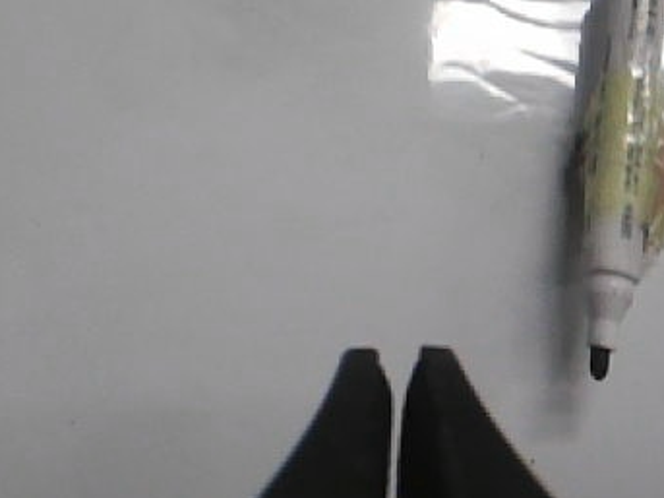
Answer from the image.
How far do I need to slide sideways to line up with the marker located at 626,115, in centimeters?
6.3cm right.
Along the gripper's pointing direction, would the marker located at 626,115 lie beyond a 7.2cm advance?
Yes.
